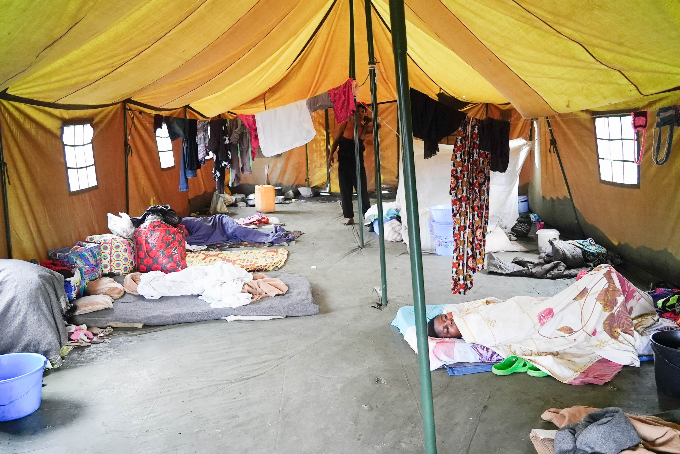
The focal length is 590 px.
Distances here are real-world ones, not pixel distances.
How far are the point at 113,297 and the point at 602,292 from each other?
13.3ft

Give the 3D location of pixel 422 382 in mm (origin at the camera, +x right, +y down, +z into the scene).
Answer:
(339, 641, 2406)

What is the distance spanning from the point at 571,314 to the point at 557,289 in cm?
145

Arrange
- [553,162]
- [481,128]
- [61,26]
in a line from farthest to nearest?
1. [553,162]
2. [481,128]
3. [61,26]

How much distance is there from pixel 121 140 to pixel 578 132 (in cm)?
572

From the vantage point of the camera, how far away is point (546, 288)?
555 centimetres

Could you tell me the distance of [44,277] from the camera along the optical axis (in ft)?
14.3

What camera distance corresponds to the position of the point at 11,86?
15.1 feet

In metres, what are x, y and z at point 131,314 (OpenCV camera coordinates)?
(-1.76, 0.74, 5.01)

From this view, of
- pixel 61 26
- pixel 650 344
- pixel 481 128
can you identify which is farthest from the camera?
pixel 481 128

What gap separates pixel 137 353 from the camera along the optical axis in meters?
4.40

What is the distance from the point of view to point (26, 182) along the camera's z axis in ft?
17.7

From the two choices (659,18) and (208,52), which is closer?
(659,18)

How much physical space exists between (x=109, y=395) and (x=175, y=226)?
419 cm

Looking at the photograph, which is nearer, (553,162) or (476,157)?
(476,157)

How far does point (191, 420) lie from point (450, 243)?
4.38m

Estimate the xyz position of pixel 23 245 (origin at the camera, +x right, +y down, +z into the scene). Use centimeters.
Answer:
(-279, 16, 527)

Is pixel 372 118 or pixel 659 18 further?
pixel 372 118

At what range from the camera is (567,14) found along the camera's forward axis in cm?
338

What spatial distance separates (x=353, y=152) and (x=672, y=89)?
4734 millimetres

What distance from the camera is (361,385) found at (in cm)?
368

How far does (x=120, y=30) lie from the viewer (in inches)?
153

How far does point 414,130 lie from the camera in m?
5.59
